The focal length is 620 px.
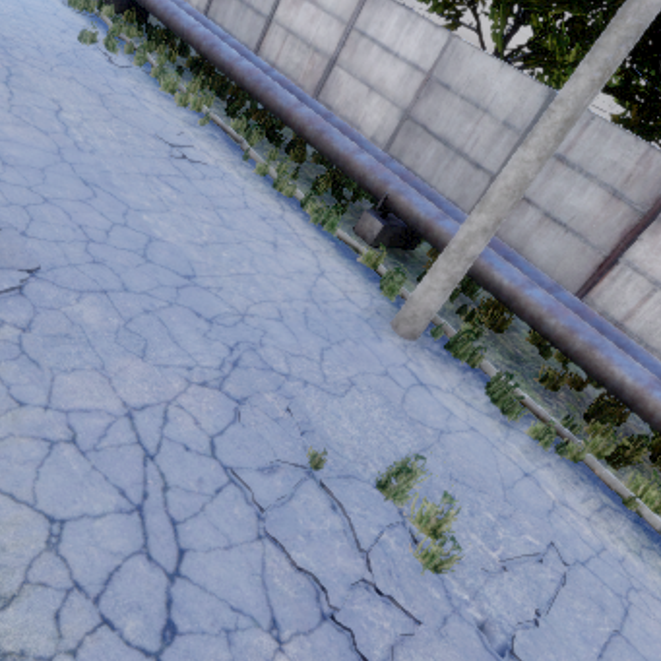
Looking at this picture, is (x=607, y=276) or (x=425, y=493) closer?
(x=425, y=493)

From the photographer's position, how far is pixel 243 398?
6688 mm

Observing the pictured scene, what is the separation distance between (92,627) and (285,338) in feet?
15.9

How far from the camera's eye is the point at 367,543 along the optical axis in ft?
18.8

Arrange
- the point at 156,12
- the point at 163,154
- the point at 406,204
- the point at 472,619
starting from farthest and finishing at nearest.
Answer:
the point at 156,12 > the point at 406,204 > the point at 163,154 > the point at 472,619

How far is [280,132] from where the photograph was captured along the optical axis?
16.5m

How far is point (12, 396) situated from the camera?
4.99m

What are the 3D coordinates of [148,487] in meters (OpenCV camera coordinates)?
(-1.56, 1.34, 5.01)

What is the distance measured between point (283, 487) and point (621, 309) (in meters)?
9.39

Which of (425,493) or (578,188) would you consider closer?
(425,493)

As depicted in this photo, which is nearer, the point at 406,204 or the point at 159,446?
the point at 159,446

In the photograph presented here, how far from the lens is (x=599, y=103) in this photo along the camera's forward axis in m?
79.1

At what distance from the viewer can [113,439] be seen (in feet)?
17.1

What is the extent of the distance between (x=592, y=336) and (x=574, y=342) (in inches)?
9.9

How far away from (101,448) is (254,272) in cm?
469

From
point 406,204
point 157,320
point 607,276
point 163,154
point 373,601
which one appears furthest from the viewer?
point 607,276

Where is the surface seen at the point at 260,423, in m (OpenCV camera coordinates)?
(-0.77, 0.99, 6.44)

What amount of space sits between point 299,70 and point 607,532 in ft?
46.2

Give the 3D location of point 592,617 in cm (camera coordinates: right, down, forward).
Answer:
(260, 296, 677)

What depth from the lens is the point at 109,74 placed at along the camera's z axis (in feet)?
44.4

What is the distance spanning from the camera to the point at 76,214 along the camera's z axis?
315 inches

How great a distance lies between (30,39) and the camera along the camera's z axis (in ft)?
42.0

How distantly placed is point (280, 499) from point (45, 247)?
4.11 metres
